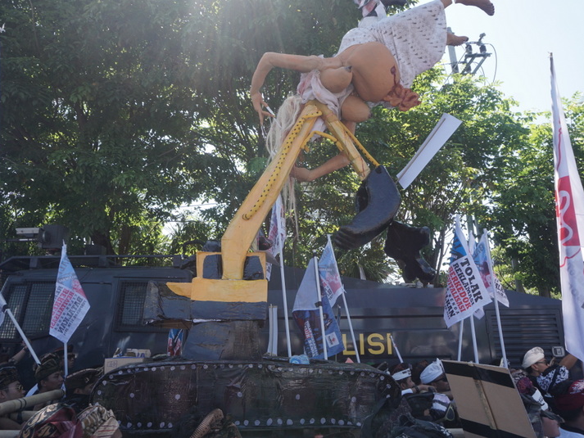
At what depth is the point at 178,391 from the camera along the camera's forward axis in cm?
322

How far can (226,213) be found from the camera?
11.6 metres

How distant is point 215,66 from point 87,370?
7802mm

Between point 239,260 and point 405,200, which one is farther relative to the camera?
point 405,200

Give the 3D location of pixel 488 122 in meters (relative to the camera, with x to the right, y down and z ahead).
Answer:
(5.76, -2.83, 16.11)

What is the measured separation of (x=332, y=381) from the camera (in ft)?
10.6

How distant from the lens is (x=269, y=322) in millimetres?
7491

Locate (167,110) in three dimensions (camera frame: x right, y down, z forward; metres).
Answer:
(-2.68, -2.33, 11.70)

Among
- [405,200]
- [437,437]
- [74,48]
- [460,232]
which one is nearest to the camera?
[437,437]

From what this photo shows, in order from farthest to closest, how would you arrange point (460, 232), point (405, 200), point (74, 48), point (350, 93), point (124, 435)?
point (405, 200) → point (74, 48) → point (460, 232) → point (350, 93) → point (124, 435)

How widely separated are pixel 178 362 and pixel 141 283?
14.0ft

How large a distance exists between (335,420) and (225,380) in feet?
2.27

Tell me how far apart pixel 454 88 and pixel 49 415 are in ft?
52.8

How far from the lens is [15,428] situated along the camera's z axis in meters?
4.12

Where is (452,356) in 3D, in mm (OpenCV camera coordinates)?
(2266, 1943, 7751)

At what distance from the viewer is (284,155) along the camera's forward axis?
13.1ft

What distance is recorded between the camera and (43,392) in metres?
5.12

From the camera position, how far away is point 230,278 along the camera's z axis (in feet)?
11.5

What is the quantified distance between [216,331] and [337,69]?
2.09m

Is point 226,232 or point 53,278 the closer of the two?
point 226,232

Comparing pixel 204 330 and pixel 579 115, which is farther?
pixel 579 115

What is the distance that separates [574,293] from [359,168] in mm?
1736

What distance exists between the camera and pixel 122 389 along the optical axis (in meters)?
3.20
